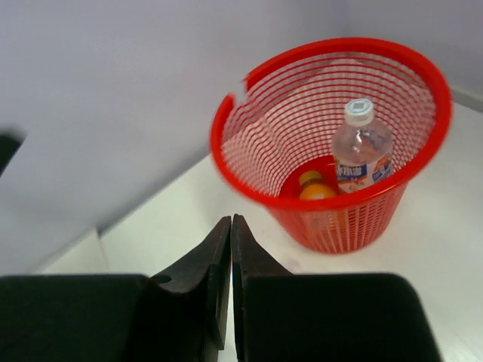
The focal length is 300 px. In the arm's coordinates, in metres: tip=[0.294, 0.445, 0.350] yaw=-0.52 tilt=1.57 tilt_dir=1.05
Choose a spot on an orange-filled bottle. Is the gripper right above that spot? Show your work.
Orange-filled bottle: at (317, 188)
Where the gripper would land: (317, 349)
Offset right in the image: about 0.041 m
Offset up in the image: about 0.214 m
Image right, in the arm's axes = (cos(yaw), sin(yaw)) = (cos(-0.52), sin(-0.52)) = (0.868, -0.497)
Image up, in the arm's axes = (-sin(yaw), cos(yaw)) = (0.497, 0.868)
Move = offset right * image right + offset up * image up = 0.041 * (0.868, -0.497) + 0.214 * (0.497, 0.868) = (0.142, 0.165) m
Target = tip + move = (0.294, 0.445) + (0.142, 0.165) = (0.436, 0.610) m
Distance to move = sqrt(0.142^2 + 0.165^2) = 0.218 m
Lined up (within 0.02 m)? 0.218 >= 0.02, so no
